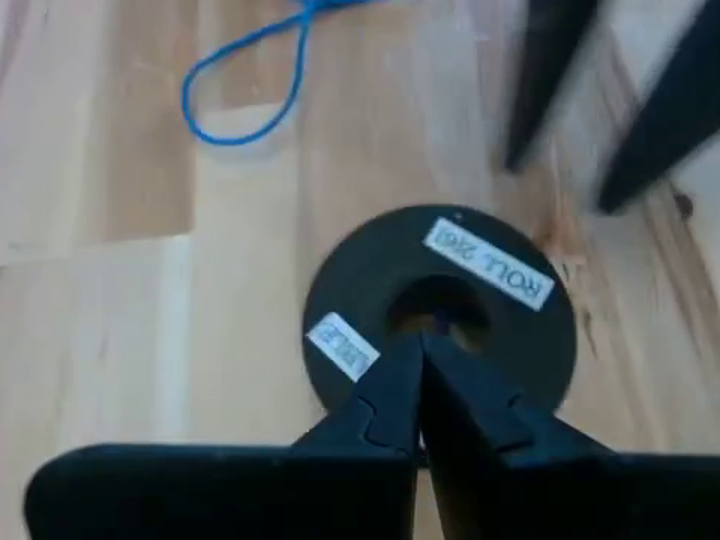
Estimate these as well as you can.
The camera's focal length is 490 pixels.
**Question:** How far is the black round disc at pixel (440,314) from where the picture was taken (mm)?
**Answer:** 125 mm

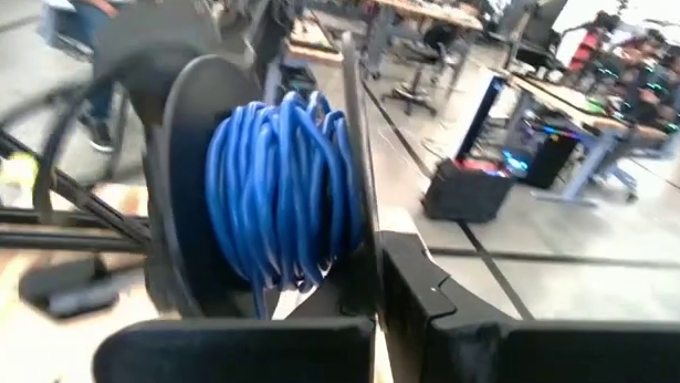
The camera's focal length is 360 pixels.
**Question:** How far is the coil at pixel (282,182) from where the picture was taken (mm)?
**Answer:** 97 mm

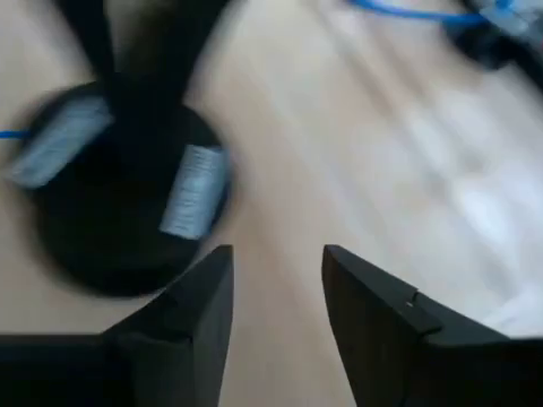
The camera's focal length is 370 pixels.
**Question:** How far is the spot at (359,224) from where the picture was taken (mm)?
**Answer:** 175 mm

